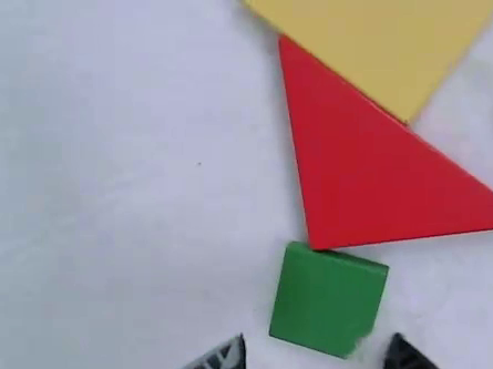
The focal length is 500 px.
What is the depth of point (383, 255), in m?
0.165
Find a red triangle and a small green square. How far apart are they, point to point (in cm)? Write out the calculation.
Red triangle: pixel (380, 178), depth: about 15.2 cm
Small green square: pixel (327, 300), depth: about 16.3 cm
Offset across the image: about 4.0 cm
Depth offset = 16.3 - 15.2 = 1.1 cm
Distance = sqrt(offset across the image^2 + depth offset^2) = sqrt(4.0^2 + 1.1^2) = 4.1 cm
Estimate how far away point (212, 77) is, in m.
0.163
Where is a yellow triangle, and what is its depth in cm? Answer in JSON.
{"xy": [380, 38], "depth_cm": 14.0}
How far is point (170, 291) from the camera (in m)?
0.191
